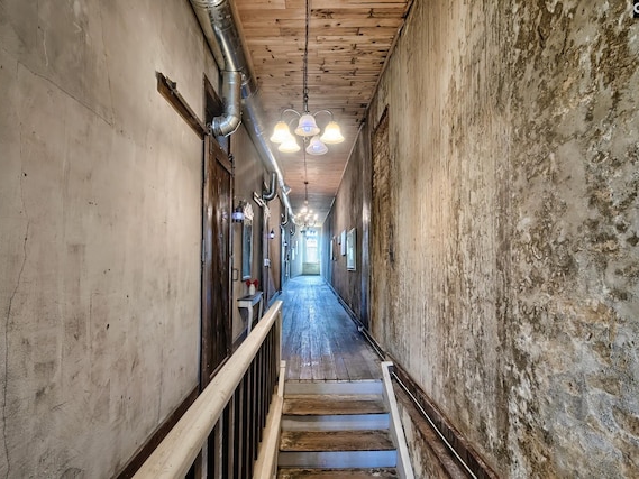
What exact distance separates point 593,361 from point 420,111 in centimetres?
226

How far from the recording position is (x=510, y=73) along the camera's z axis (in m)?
1.53

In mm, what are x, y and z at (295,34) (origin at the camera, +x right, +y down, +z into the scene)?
(-236, -2007, 3312)

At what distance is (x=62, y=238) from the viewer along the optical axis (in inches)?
49.5

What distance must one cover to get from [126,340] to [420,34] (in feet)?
9.98

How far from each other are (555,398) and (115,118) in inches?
87.5

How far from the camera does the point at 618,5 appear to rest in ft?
3.26

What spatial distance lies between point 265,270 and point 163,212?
542cm

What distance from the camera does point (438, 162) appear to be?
2442 millimetres

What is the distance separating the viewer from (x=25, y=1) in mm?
1094

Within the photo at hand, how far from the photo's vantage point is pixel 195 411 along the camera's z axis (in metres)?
0.86

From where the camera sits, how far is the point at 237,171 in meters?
4.87

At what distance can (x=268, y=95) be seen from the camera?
4.65 m

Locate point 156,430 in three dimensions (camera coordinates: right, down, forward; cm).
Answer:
(-100, 117, 205)

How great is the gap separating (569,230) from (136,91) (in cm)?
215

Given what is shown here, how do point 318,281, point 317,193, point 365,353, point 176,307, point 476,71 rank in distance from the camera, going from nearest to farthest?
point 476,71 < point 176,307 < point 365,353 < point 317,193 < point 318,281

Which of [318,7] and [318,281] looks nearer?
[318,7]

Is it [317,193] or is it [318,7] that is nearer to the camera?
[318,7]

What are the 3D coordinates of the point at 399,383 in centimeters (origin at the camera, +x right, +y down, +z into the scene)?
(74, 135, 321)

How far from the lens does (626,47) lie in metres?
0.97

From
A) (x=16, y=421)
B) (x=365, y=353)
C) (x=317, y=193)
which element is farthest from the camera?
(x=317, y=193)

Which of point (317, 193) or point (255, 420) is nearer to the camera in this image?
point (255, 420)

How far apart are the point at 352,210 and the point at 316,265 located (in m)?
17.0
